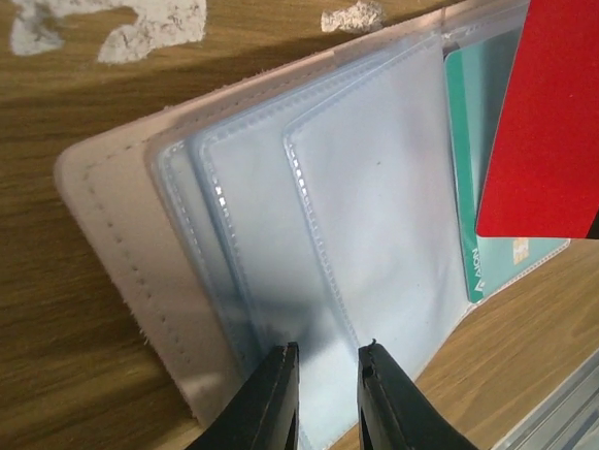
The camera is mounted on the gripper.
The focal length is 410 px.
Q: Looking through the camera, which side of the red credit card at pixel column 571, row 173 does the teal credit card at pixel column 477, row 68 sit on, right or left?
A: left
Q: Which of the teal credit card at pixel column 477, row 68 or the red credit card at pixel column 571, row 173 would come nearer the other if slid leftward in the camera's view?
A: the red credit card
